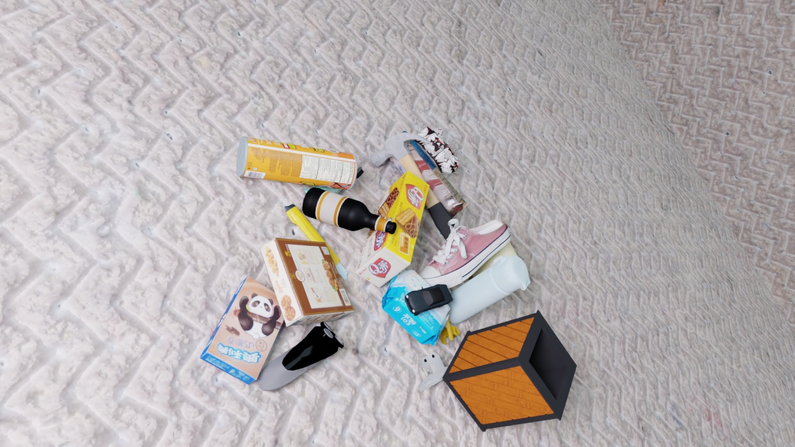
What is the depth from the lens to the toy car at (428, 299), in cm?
107.6
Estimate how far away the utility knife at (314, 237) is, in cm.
108.0
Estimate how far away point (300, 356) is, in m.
0.888
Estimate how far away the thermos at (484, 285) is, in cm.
114.4
